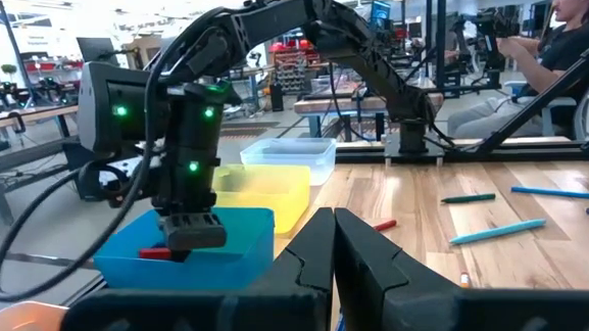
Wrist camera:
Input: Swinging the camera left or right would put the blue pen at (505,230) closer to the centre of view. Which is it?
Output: Right
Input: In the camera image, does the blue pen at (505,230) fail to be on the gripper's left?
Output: Yes
